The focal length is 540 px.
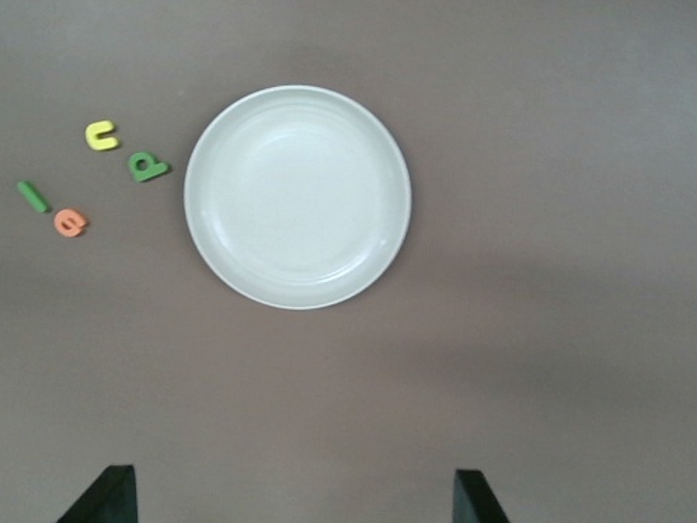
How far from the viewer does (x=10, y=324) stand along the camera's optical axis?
0.528 metres

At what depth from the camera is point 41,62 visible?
1.543 feet

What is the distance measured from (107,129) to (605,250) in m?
0.471

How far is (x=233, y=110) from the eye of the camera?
1.511 feet

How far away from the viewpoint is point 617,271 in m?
0.524

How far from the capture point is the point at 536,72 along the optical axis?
1.573ft

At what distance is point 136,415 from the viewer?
553 millimetres

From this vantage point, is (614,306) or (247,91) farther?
(614,306)

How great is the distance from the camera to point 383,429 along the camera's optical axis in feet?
1.837

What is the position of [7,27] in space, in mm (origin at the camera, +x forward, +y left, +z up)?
(463, 292, 201)

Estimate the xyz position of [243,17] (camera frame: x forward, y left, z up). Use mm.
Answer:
(465, 89, 207)

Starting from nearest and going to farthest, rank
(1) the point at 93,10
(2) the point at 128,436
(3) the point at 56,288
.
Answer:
(1) the point at 93,10, (3) the point at 56,288, (2) the point at 128,436

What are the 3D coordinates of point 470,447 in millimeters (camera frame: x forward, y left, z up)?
(566, -129, -197)

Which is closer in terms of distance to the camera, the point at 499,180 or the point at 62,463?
the point at 499,180

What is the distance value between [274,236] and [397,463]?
275 mm

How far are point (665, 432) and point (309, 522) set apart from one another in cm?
39.2

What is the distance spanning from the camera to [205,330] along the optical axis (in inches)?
20.96

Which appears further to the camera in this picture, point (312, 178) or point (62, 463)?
point (62, 463)

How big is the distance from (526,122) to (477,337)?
206mm

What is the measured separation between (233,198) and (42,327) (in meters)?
0.237

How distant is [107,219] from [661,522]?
66.7 cm

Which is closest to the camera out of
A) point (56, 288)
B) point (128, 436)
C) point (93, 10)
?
point (93, 10)

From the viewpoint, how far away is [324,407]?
0.553 metres
